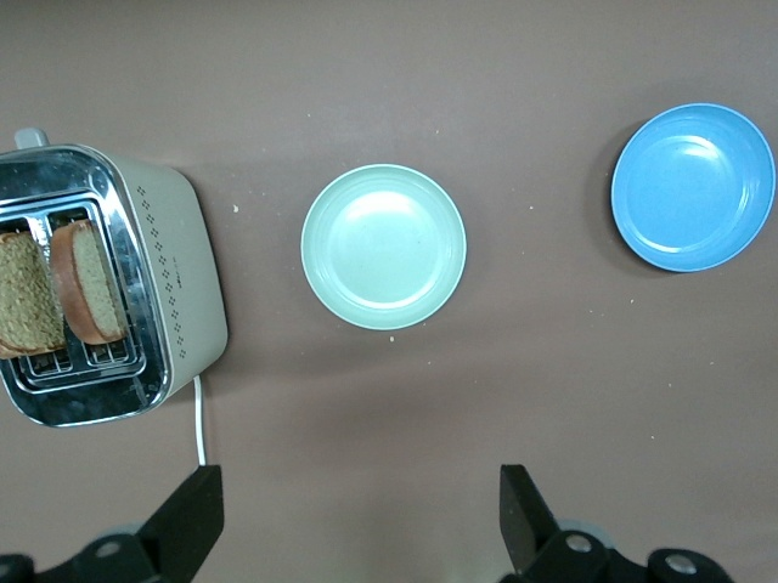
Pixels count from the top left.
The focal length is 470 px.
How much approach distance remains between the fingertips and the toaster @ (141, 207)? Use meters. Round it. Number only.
0.28
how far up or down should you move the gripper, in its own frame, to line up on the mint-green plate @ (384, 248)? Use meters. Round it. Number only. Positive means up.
0.08
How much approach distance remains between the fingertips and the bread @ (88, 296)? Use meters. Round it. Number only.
0.22
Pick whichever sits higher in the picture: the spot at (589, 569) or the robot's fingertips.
The robot's fingertips.
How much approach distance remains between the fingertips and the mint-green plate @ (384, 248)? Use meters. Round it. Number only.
0.43
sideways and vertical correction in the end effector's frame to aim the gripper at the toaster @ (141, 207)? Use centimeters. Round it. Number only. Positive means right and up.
(-22, 12)
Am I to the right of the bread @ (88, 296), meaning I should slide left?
Yep.
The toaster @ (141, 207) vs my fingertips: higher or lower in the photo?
Higher.
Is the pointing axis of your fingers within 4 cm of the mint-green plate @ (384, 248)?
Nope.
